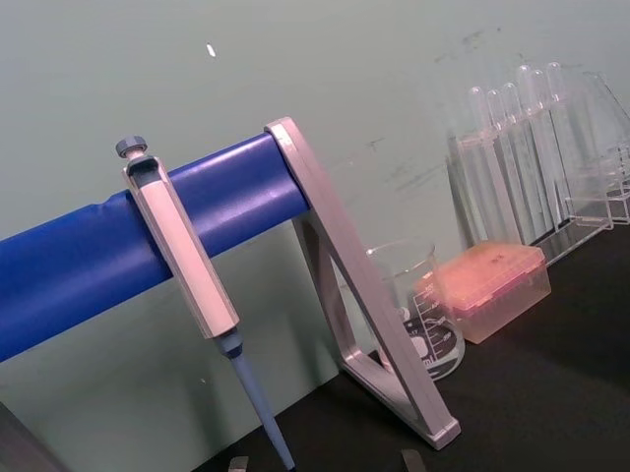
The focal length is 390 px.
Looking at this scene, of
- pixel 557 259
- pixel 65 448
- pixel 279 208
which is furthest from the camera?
pixel 557 259

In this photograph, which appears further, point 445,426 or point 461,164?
point 461,164

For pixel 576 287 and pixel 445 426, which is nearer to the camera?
pixel 445 426

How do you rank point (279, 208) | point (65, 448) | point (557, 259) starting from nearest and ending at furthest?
point (279, 208), point (65, 448), point (557, 259)

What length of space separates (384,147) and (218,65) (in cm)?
23.3

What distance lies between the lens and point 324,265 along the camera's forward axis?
16.31 inches

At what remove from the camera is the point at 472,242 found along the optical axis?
590mm

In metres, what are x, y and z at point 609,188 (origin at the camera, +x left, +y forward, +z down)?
(-0.472, 0.619, -0.067)

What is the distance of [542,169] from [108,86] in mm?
605

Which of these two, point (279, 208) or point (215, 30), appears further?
point (215, 30)

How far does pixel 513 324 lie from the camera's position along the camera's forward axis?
466 mm

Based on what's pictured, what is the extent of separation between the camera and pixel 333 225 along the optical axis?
0.31 m

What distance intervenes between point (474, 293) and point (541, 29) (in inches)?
18.13

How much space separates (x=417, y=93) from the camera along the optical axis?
1.758ft

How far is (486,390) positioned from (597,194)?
411 millimetres

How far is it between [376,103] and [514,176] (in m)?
0.24

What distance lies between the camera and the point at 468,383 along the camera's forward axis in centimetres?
40.8

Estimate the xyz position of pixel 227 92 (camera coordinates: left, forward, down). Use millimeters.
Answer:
(101, 442, -157)

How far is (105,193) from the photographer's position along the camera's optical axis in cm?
40.4

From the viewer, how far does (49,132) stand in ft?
1.25

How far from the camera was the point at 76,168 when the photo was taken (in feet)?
1.28

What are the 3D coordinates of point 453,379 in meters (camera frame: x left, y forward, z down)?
(-0.149, 0.421, 0.163)

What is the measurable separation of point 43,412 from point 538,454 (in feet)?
1.52
